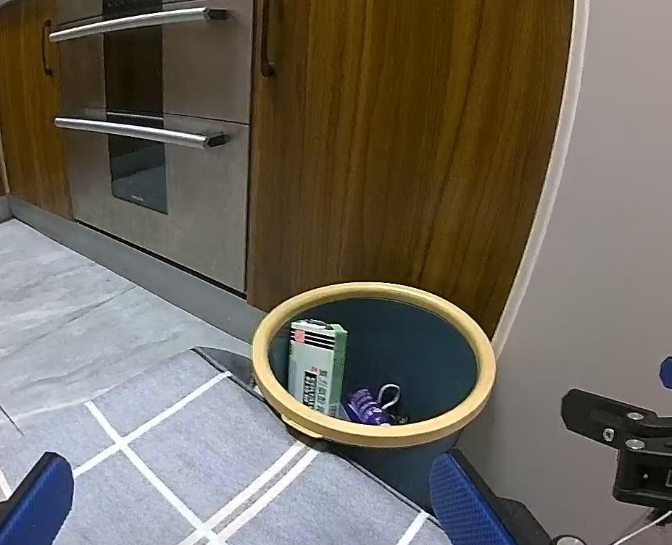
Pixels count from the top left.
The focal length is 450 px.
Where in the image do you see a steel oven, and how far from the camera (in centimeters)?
[159, 100], 72.0 cm
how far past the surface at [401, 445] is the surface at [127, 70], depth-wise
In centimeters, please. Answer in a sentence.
Subtracting the depth of the surface at [401, 445] from that of the surface at [127, 70] gives 37.5 cm.
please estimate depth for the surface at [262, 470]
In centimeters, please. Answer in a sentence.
Relative to the camera, the surface at [262, 470] sits at a depth of 34.7 cm.
